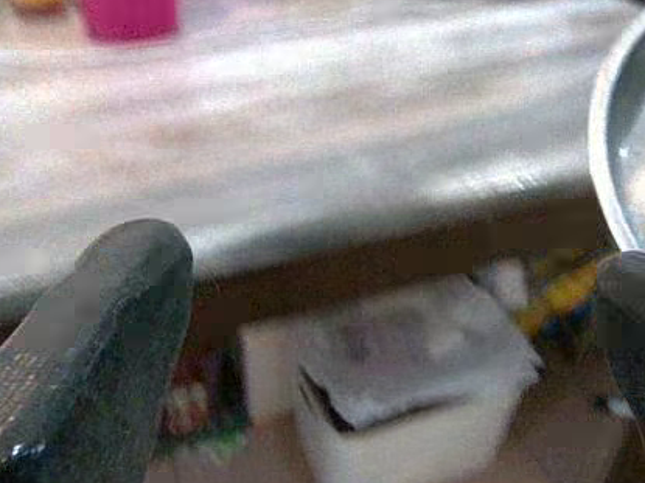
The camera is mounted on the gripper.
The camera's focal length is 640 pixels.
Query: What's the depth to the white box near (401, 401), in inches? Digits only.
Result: 31.6
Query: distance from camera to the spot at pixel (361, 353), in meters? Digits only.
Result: 0.837
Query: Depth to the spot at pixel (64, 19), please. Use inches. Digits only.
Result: 21.4
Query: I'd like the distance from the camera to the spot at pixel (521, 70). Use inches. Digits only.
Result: 17.9
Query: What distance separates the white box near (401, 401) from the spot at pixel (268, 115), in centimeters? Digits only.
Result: 51.5
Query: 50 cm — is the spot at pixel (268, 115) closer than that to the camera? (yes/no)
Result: Yes
